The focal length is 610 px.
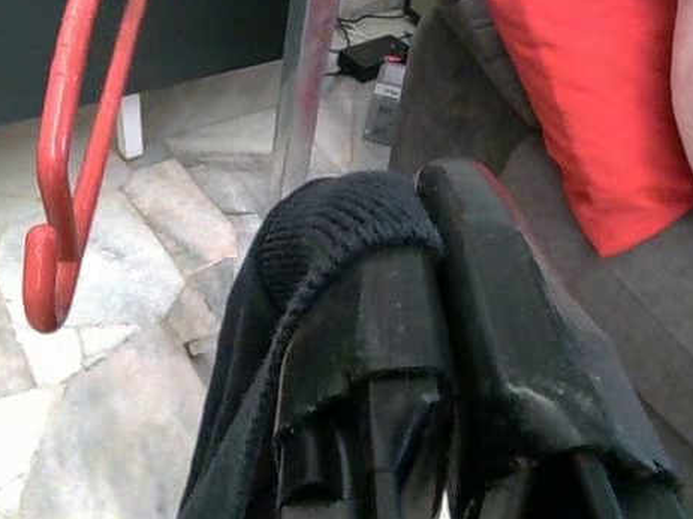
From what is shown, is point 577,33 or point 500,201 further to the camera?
point 577,33

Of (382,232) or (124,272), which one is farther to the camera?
(124,272)

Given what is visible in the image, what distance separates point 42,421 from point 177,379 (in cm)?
18.3

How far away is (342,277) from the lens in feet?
0.214

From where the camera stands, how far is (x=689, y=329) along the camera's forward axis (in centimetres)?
63.4

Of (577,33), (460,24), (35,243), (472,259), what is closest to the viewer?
(472,259)

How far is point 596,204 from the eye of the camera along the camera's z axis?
63.9cm

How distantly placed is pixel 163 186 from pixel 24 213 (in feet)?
0.793

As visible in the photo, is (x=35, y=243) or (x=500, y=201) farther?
(x=35, y=243)

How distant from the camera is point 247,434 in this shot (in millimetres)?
71

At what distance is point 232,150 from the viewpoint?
47.65 inches

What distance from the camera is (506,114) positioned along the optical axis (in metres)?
0.731

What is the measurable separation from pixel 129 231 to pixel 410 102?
0.526 metres

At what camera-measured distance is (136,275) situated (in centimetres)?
97.4

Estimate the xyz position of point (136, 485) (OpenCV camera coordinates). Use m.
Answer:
(-0.266, 0.287, 0.773)

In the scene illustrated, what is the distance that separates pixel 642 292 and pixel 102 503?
2.227 ft

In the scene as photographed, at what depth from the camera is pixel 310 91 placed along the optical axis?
0.356 metres

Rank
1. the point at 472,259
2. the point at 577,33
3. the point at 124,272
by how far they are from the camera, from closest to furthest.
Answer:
the point at 472,259
the point at 577,33
the point at 124,272

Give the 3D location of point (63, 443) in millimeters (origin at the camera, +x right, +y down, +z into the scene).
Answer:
(-369, 240, 787)

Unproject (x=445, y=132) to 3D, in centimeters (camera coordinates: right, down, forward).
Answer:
(13.8, -17.7, 83.7)

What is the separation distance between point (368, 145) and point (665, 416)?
2.595 ft

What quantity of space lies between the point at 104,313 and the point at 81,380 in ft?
0.375

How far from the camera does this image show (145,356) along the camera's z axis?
34.95 inches
